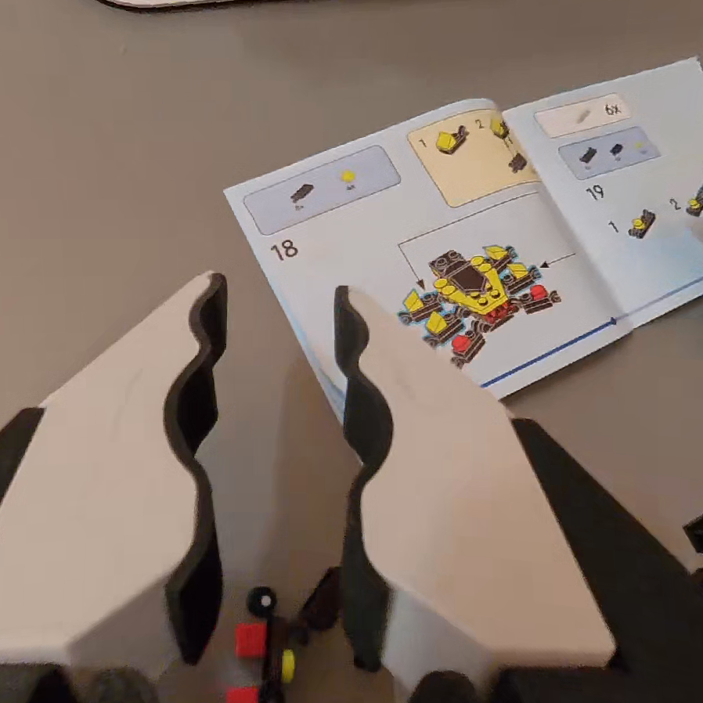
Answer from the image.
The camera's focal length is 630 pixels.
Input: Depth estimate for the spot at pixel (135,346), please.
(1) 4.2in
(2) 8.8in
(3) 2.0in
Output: 1
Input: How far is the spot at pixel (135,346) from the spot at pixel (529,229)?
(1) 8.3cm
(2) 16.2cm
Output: 2
